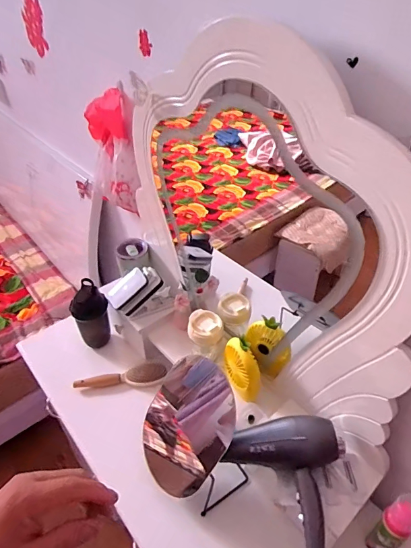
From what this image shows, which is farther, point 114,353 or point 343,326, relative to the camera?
point 114,353

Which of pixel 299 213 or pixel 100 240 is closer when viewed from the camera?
pixel 100 240

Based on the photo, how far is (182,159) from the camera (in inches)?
83.17

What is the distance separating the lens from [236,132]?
220.4cm

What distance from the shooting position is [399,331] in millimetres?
481

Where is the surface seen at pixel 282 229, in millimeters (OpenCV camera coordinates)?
(363, -211, 1770)

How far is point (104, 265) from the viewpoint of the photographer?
1.33 m

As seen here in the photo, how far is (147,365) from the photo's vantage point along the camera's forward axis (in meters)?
0.92

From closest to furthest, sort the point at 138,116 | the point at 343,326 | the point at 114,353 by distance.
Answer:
1. the point at 343,326
2. the point at 138,116
3. the point at 114,353

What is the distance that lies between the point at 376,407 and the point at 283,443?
0.507 feet

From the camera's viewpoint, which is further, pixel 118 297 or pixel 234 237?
pixel 234 237

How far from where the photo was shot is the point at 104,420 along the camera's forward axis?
1.21m

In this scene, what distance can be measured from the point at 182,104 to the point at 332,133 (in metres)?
0.25

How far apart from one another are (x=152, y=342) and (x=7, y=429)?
31.36 inches

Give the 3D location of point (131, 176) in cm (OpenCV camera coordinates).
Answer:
(-17.3, -22.8, 87.7)

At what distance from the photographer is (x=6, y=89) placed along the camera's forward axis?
124.7cm

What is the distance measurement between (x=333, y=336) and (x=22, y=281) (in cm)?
129.2

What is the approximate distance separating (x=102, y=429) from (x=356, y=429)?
2.813 feet

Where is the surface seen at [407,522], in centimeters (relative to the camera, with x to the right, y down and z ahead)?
(29.8, 36.6, 55.4)

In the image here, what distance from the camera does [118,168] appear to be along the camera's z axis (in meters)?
0.85

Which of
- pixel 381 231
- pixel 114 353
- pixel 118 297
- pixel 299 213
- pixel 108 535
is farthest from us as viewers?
pixel 299 213

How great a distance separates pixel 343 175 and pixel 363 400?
1.175 feet

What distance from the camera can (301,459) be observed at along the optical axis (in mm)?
595
